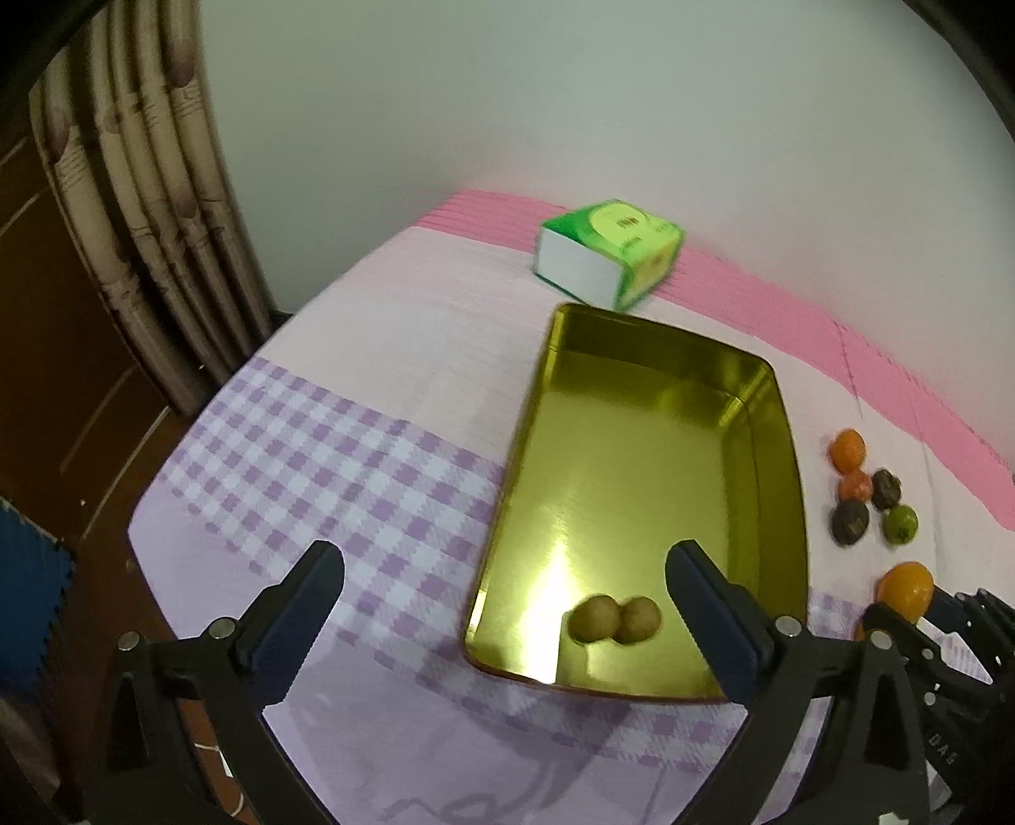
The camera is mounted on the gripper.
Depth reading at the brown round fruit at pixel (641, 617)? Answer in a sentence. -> In camera coordinates, the brown round fruit at pixel (641, 617) has a depth of 6.8 inches.
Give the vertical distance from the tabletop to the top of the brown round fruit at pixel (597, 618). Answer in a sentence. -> Measured up from the tabletop, the highest point of the brown round fruit at pixel (597, 618) is at 0.9 inches.
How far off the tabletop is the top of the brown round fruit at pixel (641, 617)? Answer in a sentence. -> The top of the brown round fruit at pixel (641, 617) is 0.9 inches above the tabletop.
